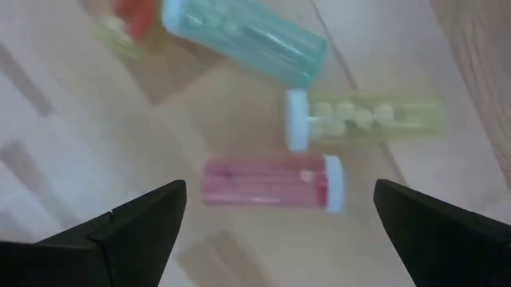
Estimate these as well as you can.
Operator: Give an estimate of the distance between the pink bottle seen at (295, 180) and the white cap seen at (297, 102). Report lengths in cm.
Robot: about 4.7 centimeters
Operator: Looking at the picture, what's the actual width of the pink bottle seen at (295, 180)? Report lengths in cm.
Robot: about 2.4 centimeters
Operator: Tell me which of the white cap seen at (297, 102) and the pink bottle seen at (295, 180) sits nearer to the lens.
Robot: the white cap
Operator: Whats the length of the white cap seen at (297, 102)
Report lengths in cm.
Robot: about 2.6 centimeters
